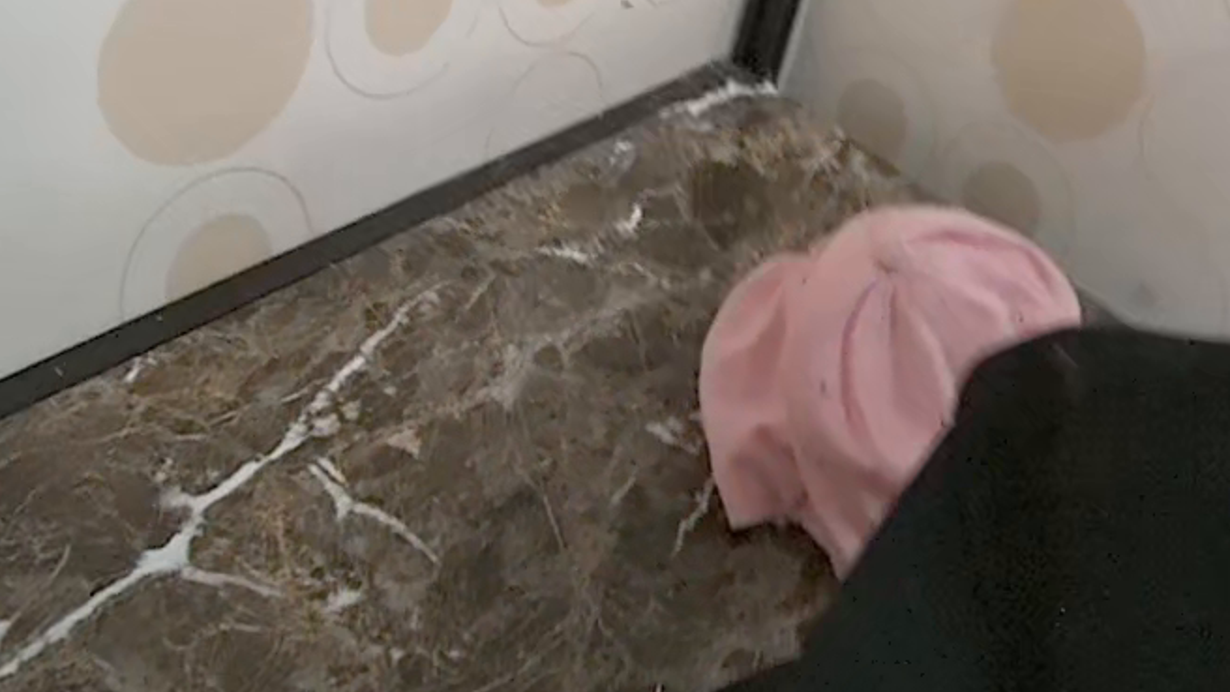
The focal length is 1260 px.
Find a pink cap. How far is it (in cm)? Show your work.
Pixel: (846, 338)
Edge pixels: (721, 504), (986, 220)
Size in the image = √((986 − 721)² + (504 − 220)²) = 388 px
True size ≈ 17.5 cm
Distance from the camera = focal length × true size / size in the image = 1260 × 17.5 / 388 = 56.8 cm
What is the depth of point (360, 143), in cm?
67.3
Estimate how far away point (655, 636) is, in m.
0.507
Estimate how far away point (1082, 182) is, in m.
0.841
